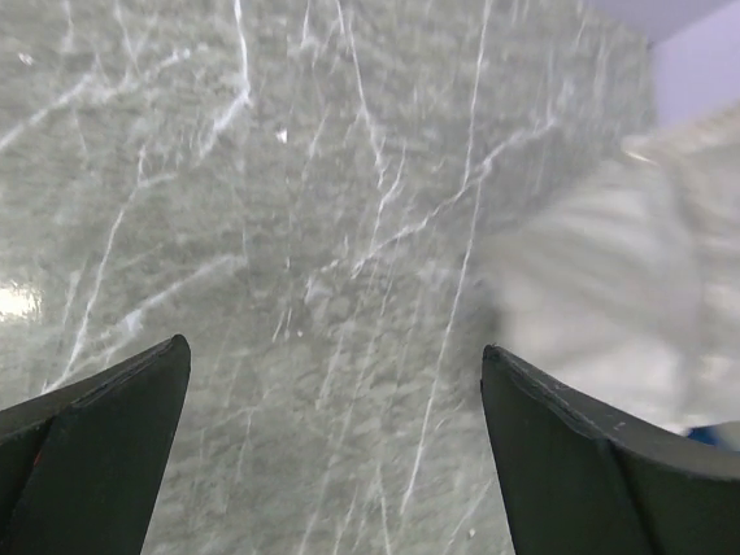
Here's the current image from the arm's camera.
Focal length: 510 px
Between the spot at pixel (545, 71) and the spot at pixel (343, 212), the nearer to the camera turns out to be the spot at pixel (343, 212).
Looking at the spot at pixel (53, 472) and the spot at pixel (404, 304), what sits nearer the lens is the spot at pixel (53, 472).
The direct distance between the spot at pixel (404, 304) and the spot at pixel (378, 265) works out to 4.2 centimeters.
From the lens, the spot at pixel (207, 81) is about 38.2 centimeters away.
